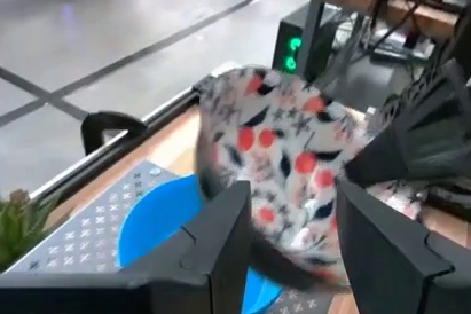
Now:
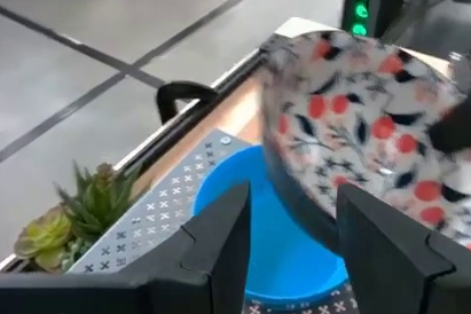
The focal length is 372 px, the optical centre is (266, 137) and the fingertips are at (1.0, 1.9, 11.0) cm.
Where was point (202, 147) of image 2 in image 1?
[130, 177]
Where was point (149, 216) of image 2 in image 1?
[67, 245]
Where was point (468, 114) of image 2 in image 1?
[377, 152]
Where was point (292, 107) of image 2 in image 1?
[223, 137]
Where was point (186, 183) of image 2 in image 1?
[111, 213]
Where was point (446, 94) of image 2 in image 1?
[360, 135]
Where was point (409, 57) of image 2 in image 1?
[330, 101]
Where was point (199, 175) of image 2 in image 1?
[126, 205]
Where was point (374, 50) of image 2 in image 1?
[300, 91]
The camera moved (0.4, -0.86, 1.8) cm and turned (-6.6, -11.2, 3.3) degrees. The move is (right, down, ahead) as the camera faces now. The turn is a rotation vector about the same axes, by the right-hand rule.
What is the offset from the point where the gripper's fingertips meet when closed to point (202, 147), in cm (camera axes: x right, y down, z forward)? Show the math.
Same point in image 1: (130, 177)
Lens distortion: small
Without the rotation = (130, 177) rotated by (6.6, 11.2, -3.3) degrees = (210, 138)
Disparity in y = 138 - 147 = -9 px, too small to triangulate
Depth by eye ~ 35.8 cm
Right of the camera = (x - centre x) * depth / focal length = (202 - 266) * 35.8 / 372 = -6.2 cm
Down from the camera = (y - centre y) * depth / focal length = (147 - 137) * 35.8 / 372 = 1.0 cm
From the fingertips = (right, down, depth) - fingertips = (-6.2, 1.0, 35.8) - (1.0, 1.9, 11.0) = (-7.2, -0.9, 24.8) cm
Would closing now pinch that exact spot? no
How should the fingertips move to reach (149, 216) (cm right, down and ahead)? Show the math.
Same point in image 1: (67, 245)
Lens distortion: small
Without the rotation = (67, 245) rotated by (6.6, 11.2, -3.3) degrees = (161, 202)
Disparity in y = 202 - 216 = -14 px
Pixels from centre = 202 - 137 = 65 px
Depth = (focal length * move down - pixels from centre * move ahead) / disparity = (372 * (-0.86) - 65 * 1.8) / (-14) = (-319.92 - 117) / (-14) = -436.92 / (-14) = 31.2 cm
Right of the camera = (x - centre x) * depth / focal length = (149 - 266) * 31.2 / 372 = -9.8 cm
Down from the camera = (y - centre y) * depth / focal length = (216 - 137) * 31.2 / 372 = 6.6 cm
From the fingertips = (right, down, depth) - fingertips = (-9.8, 6.6, 31.2) - (1.0, 1.9, 11.0) = (-10.8, 4.7, 20.2) cm
Would closing now pinch that exact spot? no
